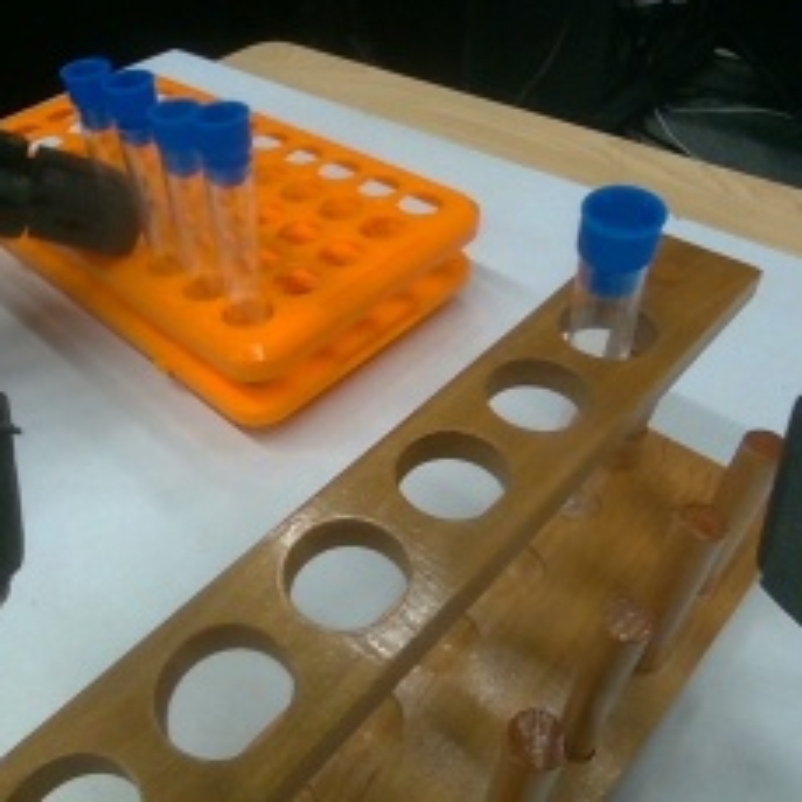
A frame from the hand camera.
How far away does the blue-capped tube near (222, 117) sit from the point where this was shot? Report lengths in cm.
Looks like 21.1 cm.
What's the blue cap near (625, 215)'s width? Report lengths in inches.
Probably around 0.6 in.
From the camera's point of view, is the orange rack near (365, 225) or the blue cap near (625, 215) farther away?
The more distant is the orange rack.
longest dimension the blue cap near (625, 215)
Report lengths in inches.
It's 0.8 in long.
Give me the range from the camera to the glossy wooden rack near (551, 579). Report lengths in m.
About 0.211 m from the camera.
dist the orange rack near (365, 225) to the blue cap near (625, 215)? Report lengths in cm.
That's roughly 14.8 cm.
